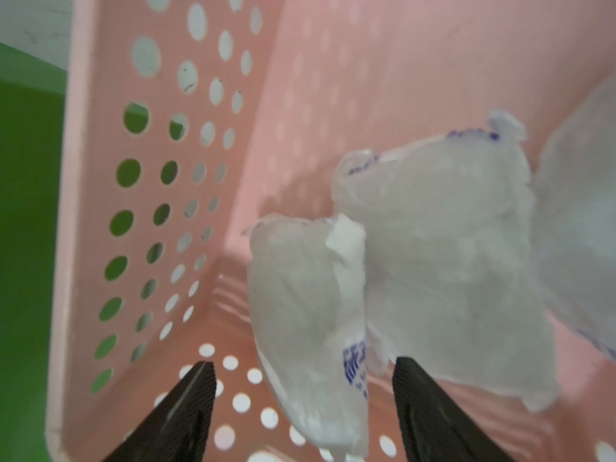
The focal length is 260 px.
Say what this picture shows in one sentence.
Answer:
A pink basket with round holes in its sides holds several crumpled, translucent white packets, with two dark gripper fingertips at the bottom edge.
depth from camera for point (143, 211)
[centimeters] Round it. Answer in a sentence.
Answer:
The range from the camera to point (143, 211) is 8 centimeters.
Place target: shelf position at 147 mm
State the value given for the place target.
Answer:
147 mm
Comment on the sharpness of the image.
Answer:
Slightly soft and blurry
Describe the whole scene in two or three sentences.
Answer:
The camera looks down into a pink plastic basket with rows of round holes. Inside are whitish, translucent packets with bits of blue marking, one of them near the two dark gripper fingers. A green area is visible outside the basket on the left.
